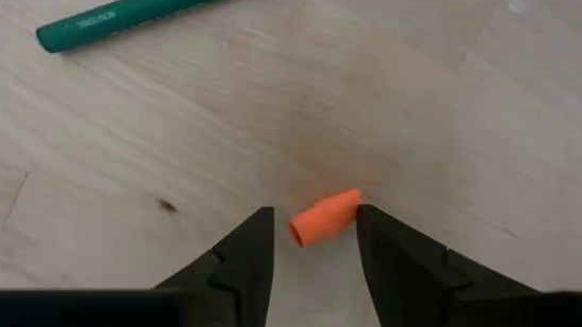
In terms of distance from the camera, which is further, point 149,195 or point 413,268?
point 149,195

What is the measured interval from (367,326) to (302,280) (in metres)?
0.028

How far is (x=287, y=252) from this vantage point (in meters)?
0.114

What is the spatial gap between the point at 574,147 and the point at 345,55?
0.077 metres

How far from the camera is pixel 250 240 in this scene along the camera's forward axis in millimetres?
79

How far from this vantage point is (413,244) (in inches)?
3.03

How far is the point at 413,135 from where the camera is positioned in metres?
0.108

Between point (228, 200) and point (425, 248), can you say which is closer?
point (425, 248)

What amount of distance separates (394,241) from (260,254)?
3.1 cm

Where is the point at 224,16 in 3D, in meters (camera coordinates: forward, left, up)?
(0.102, 0.020, 0.044)

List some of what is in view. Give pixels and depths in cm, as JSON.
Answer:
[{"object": "eraser", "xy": [325, 219], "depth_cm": 10.6}, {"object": "green pencil", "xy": [153, 7], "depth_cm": 9.7}]

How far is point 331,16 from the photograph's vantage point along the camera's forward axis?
0.335 ft

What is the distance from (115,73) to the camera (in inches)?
4.11

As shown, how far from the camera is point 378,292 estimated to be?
90 mm

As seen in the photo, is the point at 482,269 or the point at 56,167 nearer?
the point at 482,269

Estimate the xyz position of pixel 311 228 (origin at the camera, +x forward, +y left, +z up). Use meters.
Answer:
(0.105, -0.006, -0.020)

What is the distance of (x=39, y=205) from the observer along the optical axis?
111 mm

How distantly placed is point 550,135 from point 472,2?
1.89 inches
